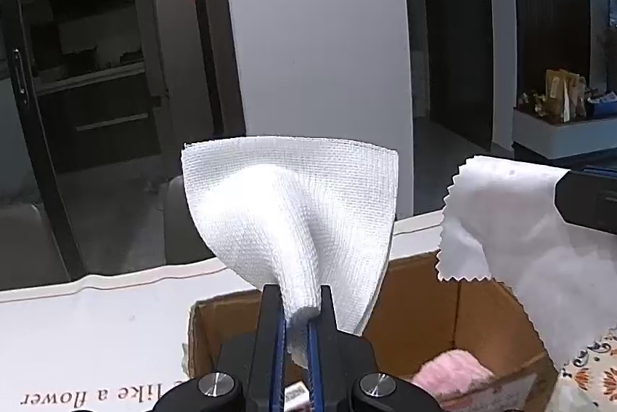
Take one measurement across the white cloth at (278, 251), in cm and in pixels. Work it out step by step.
Physical size: about 5.7 cm
Opposite edges: (210, 248), (388, 256)
Size in pixels = sqrt((388 - 210)^2 + (256 - 248)^2) = 178 px
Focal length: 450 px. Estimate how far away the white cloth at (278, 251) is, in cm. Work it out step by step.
Depth = focal length * physical size / size in pixels = 450 * 5.7 / 178 = 14.4 cm
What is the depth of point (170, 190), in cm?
68.4
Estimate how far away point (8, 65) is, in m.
1.251
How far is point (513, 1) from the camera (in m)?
2.223
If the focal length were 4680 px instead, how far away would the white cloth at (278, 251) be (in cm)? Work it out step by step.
Depth = focal length * physical size / size in pixels = 4680 * 5.7 / 178 = 149.9 cm
